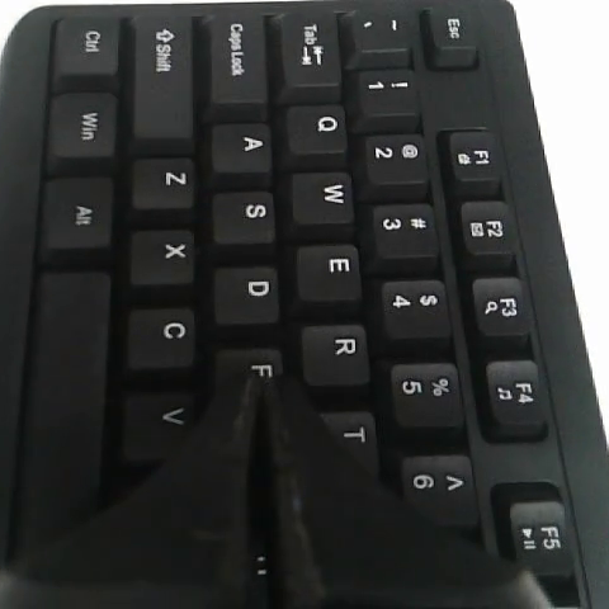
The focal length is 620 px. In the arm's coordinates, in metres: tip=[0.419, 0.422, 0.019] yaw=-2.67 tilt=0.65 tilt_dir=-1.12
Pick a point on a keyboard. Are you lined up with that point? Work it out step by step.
Keyboard: pixel (298, 189)
Spot straight below the gripper: (256, 455)
Offset right in the picture ~ 0.010 m
Offset up in the picture ~ 0.061 m
Picture right, in the arm's axes = (cos(yaw), sin(yaw)) = (cos(-2.67), sin(-2.67)) = (-0.891, -0.454)
Picture up, in the arm's axes = (-sin(yaw), cos(yaw)) = (0.454, -0.891)
Move = offset right * picture right + offset up * picture up = 0.010 * (-0.891, -0.454) + 0.061 * (0.454, -0.891) = (0.019, -0.059) m
New position = tip + move = (0.419, 0.422) + (0.019, -0.059) = (0.438, 0.363) m
Distance to move = sqrt(0.019**2 + (-0.059)**2) = 0.062 m
Lined up (within 0.02 m)? 0.062 >= 0.02, so no
